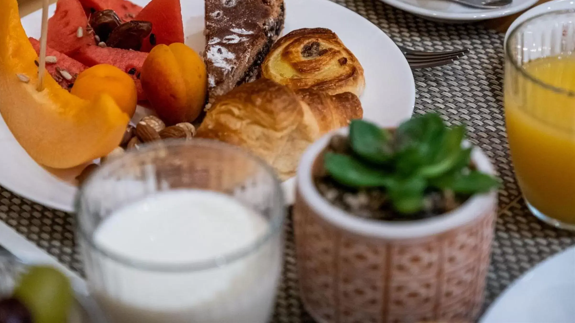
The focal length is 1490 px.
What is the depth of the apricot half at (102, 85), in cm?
86.3
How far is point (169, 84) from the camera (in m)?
0.874
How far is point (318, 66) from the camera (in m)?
0.892
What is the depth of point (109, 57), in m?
0.923
